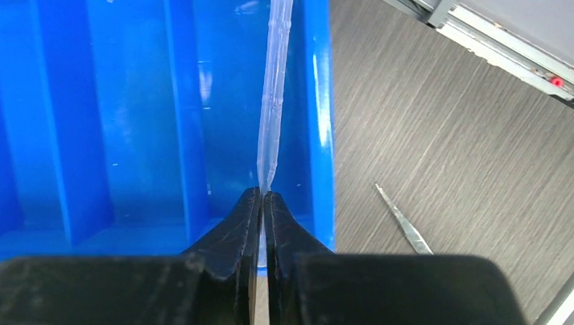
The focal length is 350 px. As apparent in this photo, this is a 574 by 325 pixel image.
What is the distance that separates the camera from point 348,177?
27.9 cm

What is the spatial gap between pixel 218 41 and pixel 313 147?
0.124 m

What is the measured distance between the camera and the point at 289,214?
11.3 centimetres

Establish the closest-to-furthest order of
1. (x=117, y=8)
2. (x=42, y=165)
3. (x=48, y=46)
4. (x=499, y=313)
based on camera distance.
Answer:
(x=499, y=313), (x=48, y=46), (x=117, y=8), (x=42, y=165)

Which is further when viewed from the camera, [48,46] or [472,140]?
[472,140]

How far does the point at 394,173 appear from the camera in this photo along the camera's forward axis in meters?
0.278

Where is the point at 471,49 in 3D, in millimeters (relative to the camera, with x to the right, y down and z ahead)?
(150, -92, 289)

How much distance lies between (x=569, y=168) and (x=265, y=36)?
0.252m

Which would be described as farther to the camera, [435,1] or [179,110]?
[435,1]

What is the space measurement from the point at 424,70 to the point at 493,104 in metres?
0.059

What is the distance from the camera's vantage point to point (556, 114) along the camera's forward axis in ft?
0.884

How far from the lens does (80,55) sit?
244mm

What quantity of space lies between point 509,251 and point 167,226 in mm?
273

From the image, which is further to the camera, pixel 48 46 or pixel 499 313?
pixel 48 46

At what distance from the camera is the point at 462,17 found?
285mm

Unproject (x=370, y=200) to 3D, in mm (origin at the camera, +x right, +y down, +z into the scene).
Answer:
(66, 30, 282)

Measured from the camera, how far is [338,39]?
0.859 ft

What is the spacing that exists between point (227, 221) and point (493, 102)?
24.7cm

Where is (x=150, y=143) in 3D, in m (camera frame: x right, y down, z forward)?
(-0.109, -0.015, 0.270)

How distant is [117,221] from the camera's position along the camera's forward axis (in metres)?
0.278

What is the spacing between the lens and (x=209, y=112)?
265mm

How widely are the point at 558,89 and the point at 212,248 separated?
35.0 centimetres

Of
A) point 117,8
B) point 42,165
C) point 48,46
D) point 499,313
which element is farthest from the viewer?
point 42,165
